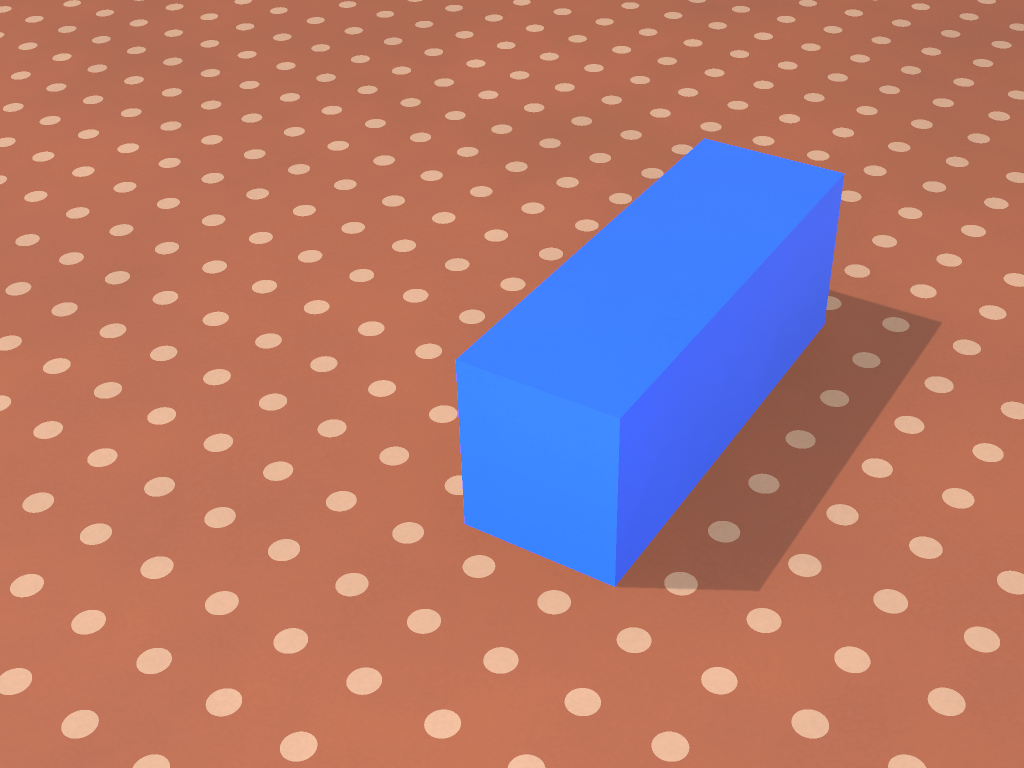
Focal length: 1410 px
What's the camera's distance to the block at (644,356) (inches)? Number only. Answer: 9.0
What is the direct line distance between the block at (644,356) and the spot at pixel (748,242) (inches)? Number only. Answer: 1.6
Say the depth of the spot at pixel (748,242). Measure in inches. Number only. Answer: 10.1
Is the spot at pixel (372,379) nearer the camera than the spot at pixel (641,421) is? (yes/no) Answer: No.
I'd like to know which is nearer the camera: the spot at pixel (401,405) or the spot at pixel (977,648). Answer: spot at pixel (977,648)
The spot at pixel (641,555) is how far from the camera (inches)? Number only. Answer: 9.6
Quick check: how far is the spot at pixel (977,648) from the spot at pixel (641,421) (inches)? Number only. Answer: 2.5
